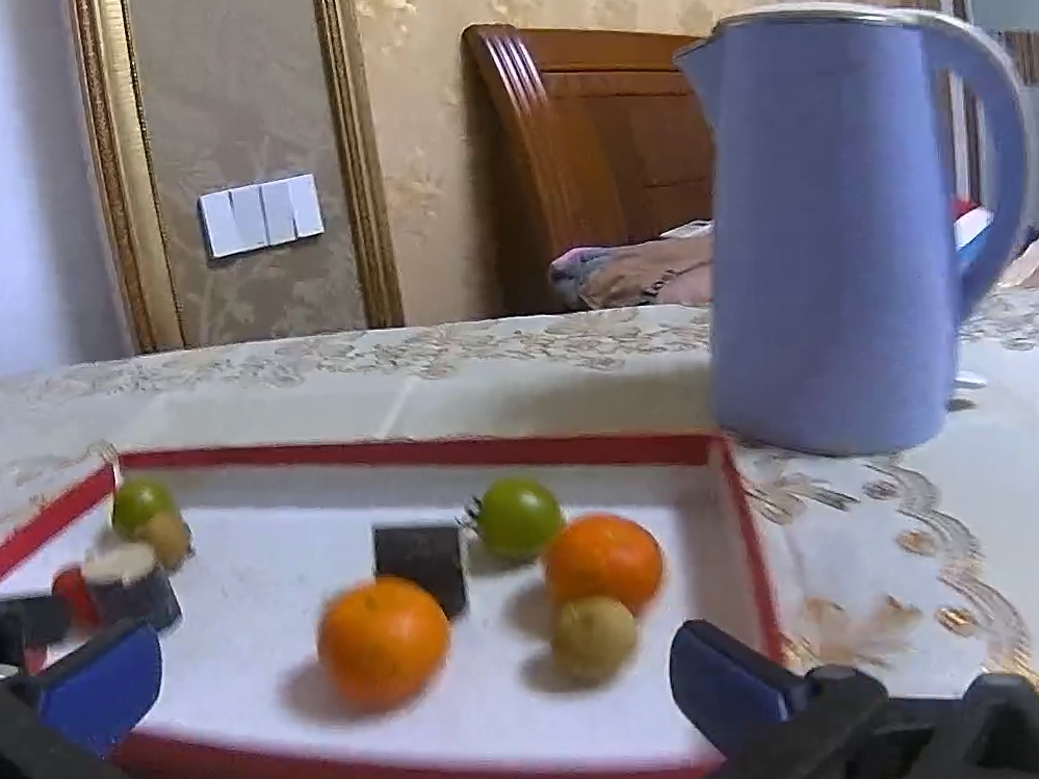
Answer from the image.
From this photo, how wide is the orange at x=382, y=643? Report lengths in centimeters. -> 4.2 centimeters
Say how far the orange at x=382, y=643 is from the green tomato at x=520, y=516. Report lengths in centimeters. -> 9.1 centimeters
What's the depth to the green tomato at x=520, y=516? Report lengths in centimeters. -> 30.1 centimeters
